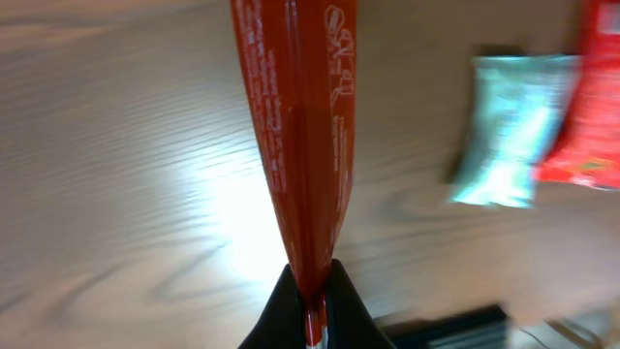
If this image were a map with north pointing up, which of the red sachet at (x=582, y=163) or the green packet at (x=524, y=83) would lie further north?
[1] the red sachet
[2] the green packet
[2] the green packet
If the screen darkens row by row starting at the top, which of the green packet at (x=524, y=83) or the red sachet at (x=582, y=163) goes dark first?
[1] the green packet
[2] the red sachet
[1] the green packet
